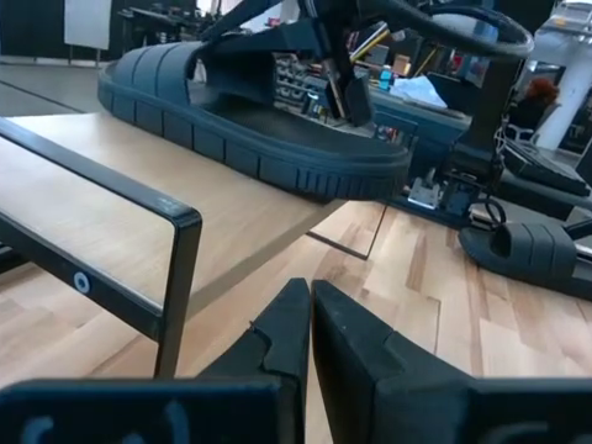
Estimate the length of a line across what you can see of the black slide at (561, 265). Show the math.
Actual size ≈ 7.3 cm
Edge pixels: (554, 290), (570, 238)
Size in the image = √((570 − 554)² + (290 − 238)²) = 54 px
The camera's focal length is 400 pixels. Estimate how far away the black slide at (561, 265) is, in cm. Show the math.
Depth = focal length × actual size / size in the image = 400 × 7.3 / 54 = 54.1 cm
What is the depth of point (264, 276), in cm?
40.5
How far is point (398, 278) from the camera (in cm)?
46.0
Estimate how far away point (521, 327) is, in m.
0.419
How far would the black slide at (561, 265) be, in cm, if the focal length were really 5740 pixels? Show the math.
Depth = focal length × actual size / size in the image = 5740 × 7.3 / 54 = 776.0 cm
